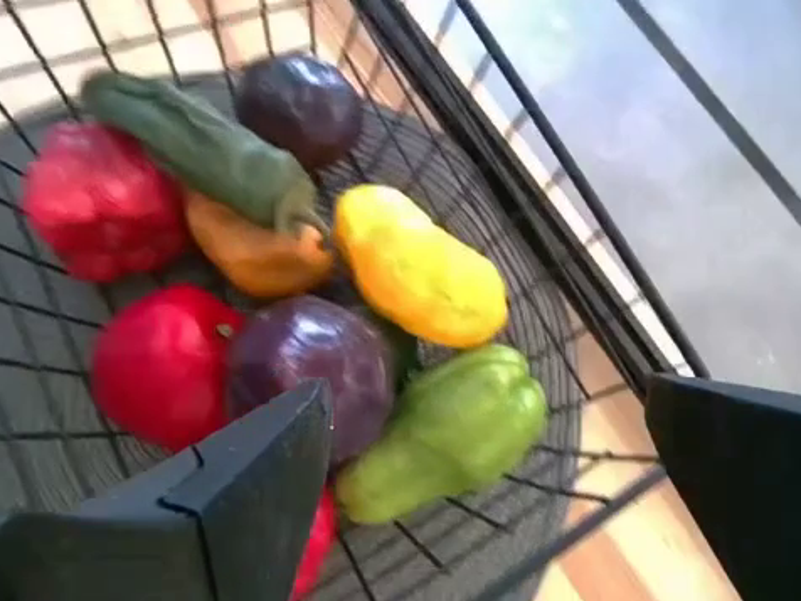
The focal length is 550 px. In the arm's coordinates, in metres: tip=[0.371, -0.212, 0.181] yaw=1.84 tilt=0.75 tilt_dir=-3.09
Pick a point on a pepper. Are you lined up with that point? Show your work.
Pepper: pixel (428, 283)
Going straight down, the gripper lands at: (405, 459)
Gap right in the picture: about 0.003 m
Gap up in the picture: about 0.069 m
Picture right, in the arm's axes = (cos(yaw), sin(yaw)) = (cos(1.84), sin(1.84)) = (-0.266, 0.964)
Picture up, in the arm's axes = (-sin(yaw), cos(yaw)) = (-0.964, -0.266)
Move = gap right * picture right + gap up * picture up = 0.003 * (-0.266, 0.964) + 0.069 * (-0.964, -0.266) = (-0.067, -0.015) m
Goal = tip + move = (0.371, -0.212) + (-0.067, -0.015) = (0.304, -0.227) m
Distance to move = sqrt((-0.067)^2 + (-0.015)^2) = 0.069 m
Lined up (within 0.02 m)? 0.069 >= 0.02, so no
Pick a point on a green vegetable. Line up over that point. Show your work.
Green vegetable: pixel (466, 426)
Going straight down, the gripper lands at: (405, 459)
Gap right in the picture: about 0.023 m
Gap up in the picture: about 0.013 m
Picture right, in the arm's axes = (cos(yaw), sin(yaw)) = (cos(1.84), sin(1.84)) = (-0.266, 0.964)
Picture up, in the arm's axes = (-sin(yaw), cos(yaw)) = (-0.964, -0.266)
Move = gap right * picture right + gap up * picture up = 0.023 * (-0.266, 0.964) + 0.013 * (-0.964, -0.266) = (-0.019, 0.019) m
Goal = tip + move = (0.371, -0.212) + (-0.019, 0.019) = (0.352, -0.193) m
Distance to move = sqrt((-0.019)^2 + 0.019^2) = 0.027 m
Lined up to begin with (within 0.02 m)? 0.027 >= 0.02, so no
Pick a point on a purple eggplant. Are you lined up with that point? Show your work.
Purple eggplant: pixel (305, 339)
Going straight down, the gripper lands at: (405, 459)
Gap right in the picture: about -0.043 m
Gap up in the picture: about 0.038 m
Picture right, in the arm's axes = (cos(yaw), sin(yaw)) = (cos(1.84), sin(1.84)) = (-0.266, 0.964)
Picture up, in the arm's axes = (-sin(yaw), cos(yaw)) = (-0.964, -0.266)
Move = gap right * picture right + gap up * picture up = -0.043 * (-0.266, 0.964) + 0.038 * (-0.964, -0.266) = (-0.025, -0.052) m
Goal = tip + move = (0.371, -0.212) + (-0.025, -0.052) = (0.346, -0.264) m
Distance to move = sqrt((-0.025)^2 + (-0.052)^2) = 0.058 m
Lined up (within 0.02 m)? 0.058 >= 0.02, so no
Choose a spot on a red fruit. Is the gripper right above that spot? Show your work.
Red fruit: pixel (164, 342)
Going straight down, the gripper lands at: (405, 459)
Gap right in the picture: about -0.100 m
Gap up in the picture: about 0.041 m
Picture right, in the arm's axes = (cos(yaw), sin(yaw)) = (cos(1.84), sin(1.84)) = (-0.266, 0.964)
Picture up, in the arm's axes = (-sin(yaw), cos(yaw)) = (-0.964, -0.266)
Move = gap right * picture right + gap up * picture up = -0.100 * (-0.266, 0.964) + 0.041 * (-0.964, -0.266) = (-0.013, -0.107) m
Goal = tip + move = (0.371, -0.212) + (-0.013, -0.107) = (0.358, -0.319) m
Distance to move = sqrt((-0.013)^2 + (-0.107)^2) = 0.108 m
Lined up (within 0.02 m)? 0.108 >= 0.02, so no
